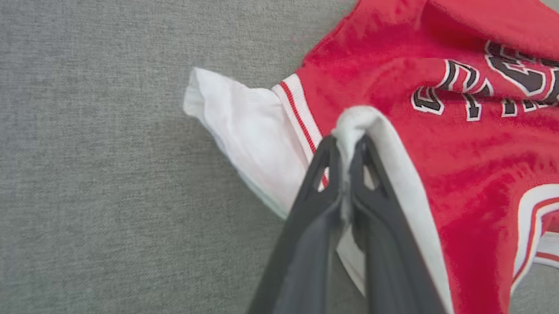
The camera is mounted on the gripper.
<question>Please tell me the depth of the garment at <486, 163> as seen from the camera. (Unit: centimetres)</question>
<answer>20.7 cm</answer>
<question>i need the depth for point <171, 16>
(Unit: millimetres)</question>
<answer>189 mm</answer>
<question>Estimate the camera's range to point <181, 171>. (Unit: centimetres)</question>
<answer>16.6 cm</answer>
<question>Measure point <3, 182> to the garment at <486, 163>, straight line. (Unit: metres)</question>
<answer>0.240 m</answer>
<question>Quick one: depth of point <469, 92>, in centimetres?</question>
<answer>21.3 cm</answer>
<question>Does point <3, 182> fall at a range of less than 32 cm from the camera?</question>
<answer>yes</answer>
